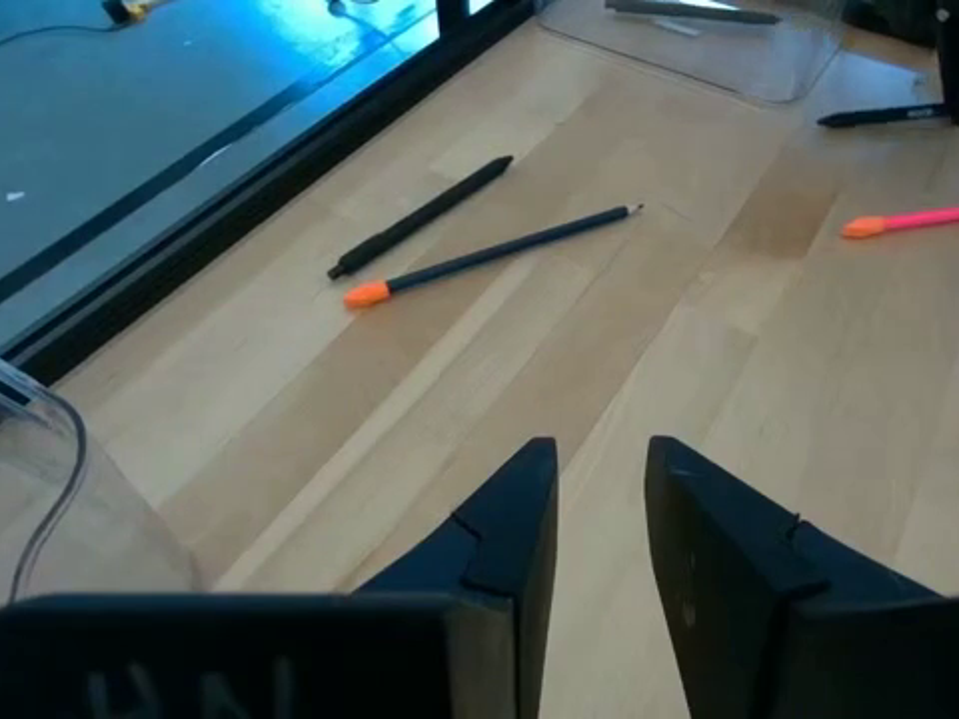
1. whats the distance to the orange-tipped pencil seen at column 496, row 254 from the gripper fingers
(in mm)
281 mm
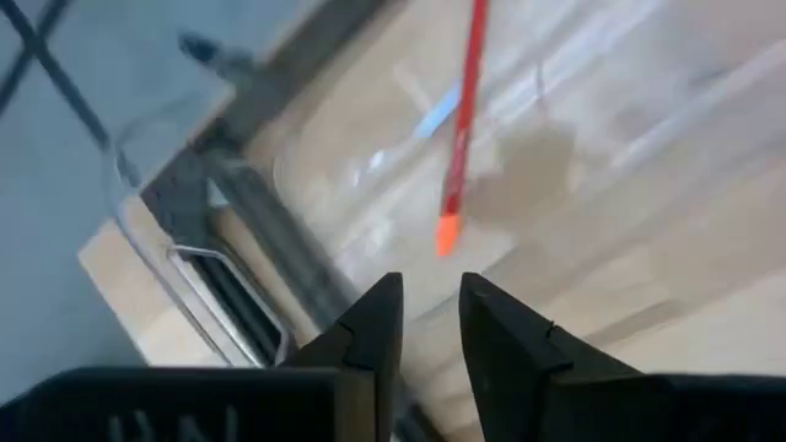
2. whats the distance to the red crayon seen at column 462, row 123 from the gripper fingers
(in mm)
147 mm
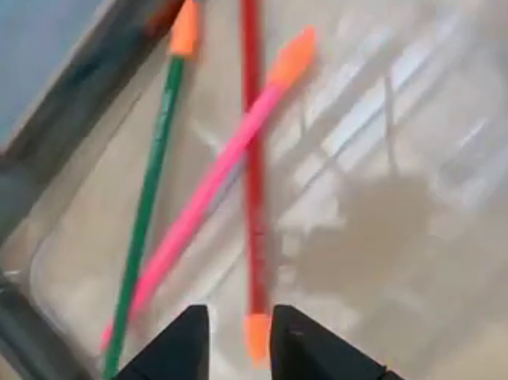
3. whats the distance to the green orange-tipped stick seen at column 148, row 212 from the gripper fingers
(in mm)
143 mm
